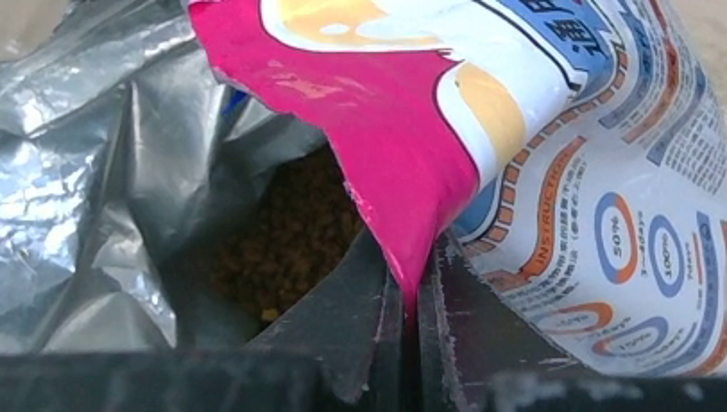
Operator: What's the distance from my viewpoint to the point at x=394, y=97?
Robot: That's 12.9 cm.
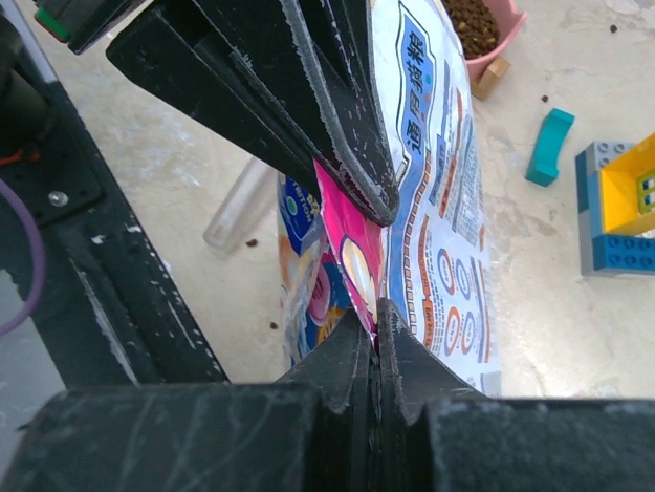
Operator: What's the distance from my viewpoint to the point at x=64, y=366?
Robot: That's 39.9 cm.
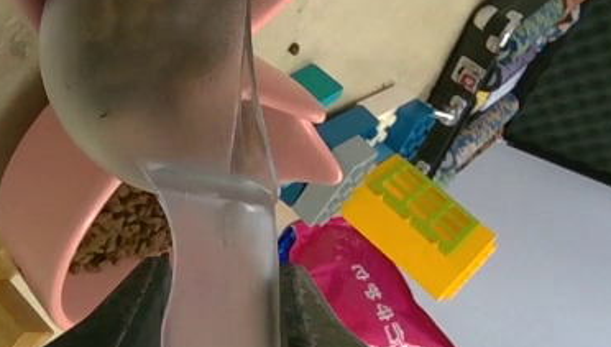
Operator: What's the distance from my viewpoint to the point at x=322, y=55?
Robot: That's 41.8 cm.
